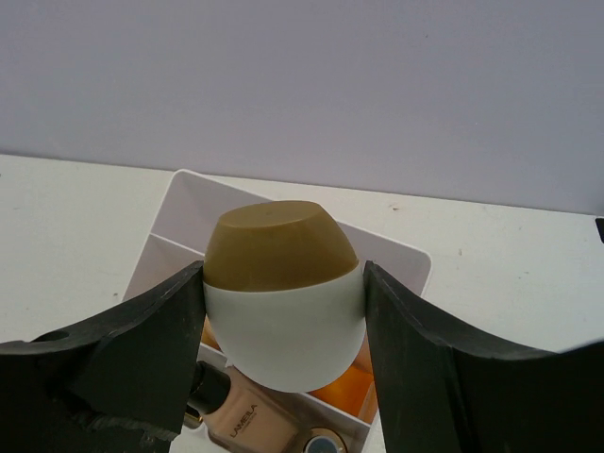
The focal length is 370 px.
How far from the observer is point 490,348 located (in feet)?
0.225

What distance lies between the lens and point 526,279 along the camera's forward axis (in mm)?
353

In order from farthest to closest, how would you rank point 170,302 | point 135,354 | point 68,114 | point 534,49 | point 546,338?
point 68,114
point 546,338
point 534,49
point 170,302
point 135,354

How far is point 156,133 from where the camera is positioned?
0.413m

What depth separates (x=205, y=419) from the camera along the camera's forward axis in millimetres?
204

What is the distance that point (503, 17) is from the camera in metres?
0.254

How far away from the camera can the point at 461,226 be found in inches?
15.39

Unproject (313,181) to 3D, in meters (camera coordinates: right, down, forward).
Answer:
(0.013, -0.059, 0.432)

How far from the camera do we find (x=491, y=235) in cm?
38.3

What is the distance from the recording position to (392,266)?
23.7cm

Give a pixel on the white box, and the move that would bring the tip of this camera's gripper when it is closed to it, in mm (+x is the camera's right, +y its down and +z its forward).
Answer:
(189, 193), offset (-81, -46, 135)

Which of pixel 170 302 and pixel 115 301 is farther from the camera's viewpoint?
pixel 115 301

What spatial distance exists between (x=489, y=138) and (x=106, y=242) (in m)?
0.407

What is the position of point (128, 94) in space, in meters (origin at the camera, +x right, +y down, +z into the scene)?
(-0.176, -0.139, 0.373)

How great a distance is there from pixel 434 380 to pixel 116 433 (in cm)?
6.6

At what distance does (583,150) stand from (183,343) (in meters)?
0.380

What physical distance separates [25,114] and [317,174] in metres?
0.347

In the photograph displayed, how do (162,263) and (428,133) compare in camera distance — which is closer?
(162,263)
